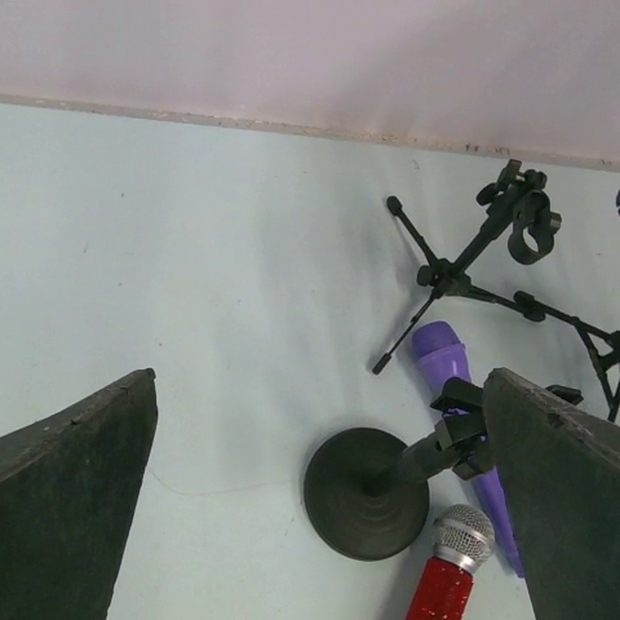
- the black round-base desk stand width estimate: 0.108 m
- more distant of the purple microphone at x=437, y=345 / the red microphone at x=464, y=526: The purple microphone
